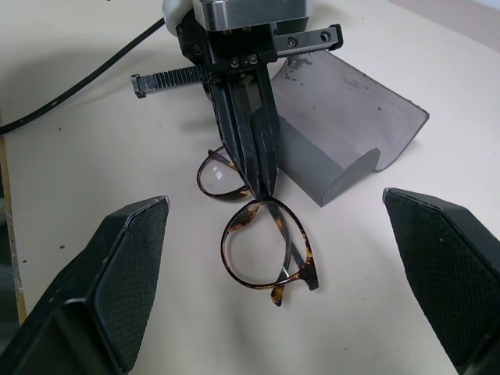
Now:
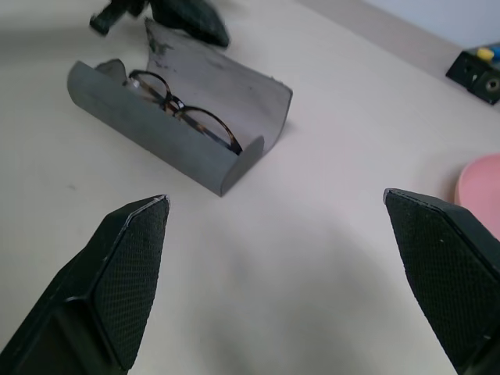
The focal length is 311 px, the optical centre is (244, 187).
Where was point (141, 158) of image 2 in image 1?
hidden
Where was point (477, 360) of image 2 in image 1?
on the gripper
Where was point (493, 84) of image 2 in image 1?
out of view
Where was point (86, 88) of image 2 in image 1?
hidden
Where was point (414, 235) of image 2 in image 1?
on the gripper
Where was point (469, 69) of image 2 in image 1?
out of view
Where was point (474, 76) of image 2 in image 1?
out of view
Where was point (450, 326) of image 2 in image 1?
on the gripper
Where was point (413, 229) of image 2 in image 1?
on the gripper
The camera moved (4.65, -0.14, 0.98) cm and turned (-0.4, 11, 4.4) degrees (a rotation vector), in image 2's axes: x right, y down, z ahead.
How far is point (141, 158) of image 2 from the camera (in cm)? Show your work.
In image 1: hidden, so can't triangulate
Estimated depth: about 24.3 cm
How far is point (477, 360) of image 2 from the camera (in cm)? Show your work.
In image 1: it moves with the camera, so can't triangulate
Estimated depth: about 6.3 cm
